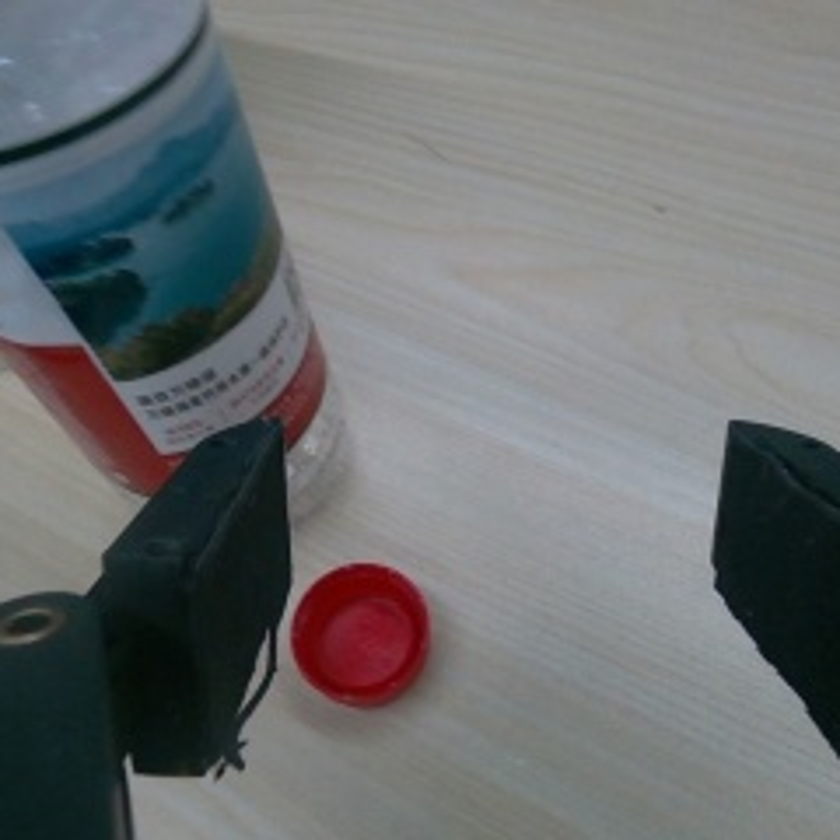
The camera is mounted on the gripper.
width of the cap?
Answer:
~3.2 centimetres
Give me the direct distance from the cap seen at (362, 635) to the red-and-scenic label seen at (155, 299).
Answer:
~9.6 centimetres
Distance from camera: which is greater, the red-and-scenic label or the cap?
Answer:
the cap
